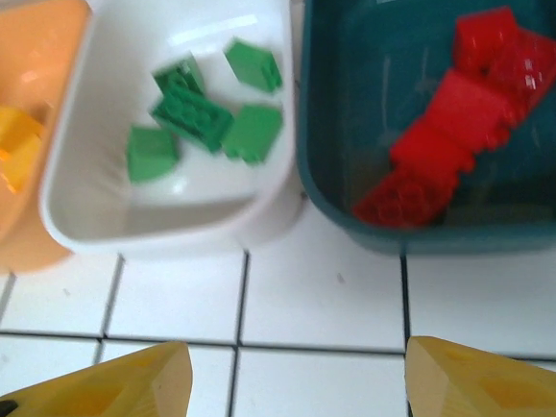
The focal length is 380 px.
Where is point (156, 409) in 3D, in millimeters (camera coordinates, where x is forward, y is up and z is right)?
(71, -38, -23)

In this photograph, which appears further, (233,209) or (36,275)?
(36,275)

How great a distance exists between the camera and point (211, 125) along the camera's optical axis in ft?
0.925

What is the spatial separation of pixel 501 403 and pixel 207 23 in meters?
0.359

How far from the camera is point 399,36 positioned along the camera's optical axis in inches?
11.37

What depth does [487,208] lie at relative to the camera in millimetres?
217

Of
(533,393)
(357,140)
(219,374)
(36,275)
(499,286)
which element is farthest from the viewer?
(36,275)

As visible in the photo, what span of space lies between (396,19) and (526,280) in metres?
0.214

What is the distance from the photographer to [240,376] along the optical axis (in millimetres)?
221

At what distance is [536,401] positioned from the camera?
64mm

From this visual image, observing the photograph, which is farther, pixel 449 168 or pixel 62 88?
pixel 62 88

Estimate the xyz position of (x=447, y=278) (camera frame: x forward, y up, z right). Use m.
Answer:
(0.210, -0.039, 0.096)

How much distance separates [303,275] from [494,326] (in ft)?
0.355

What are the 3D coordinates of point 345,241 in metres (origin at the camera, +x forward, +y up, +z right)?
(0.237, -0.021, 0.042)

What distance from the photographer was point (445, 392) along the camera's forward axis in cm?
6.8

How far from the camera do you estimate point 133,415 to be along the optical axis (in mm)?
62

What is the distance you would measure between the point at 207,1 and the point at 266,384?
307mm

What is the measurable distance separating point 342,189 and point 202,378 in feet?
0.477

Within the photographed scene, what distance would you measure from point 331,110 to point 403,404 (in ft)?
0.602

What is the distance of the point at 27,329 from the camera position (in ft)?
0.915

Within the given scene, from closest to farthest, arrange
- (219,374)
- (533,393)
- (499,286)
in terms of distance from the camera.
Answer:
1. (533,393)
2. (499,286)
3. (219,374)

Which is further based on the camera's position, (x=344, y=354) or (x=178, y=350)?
(x=344, y=354)

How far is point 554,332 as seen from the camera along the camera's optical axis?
0.606ft
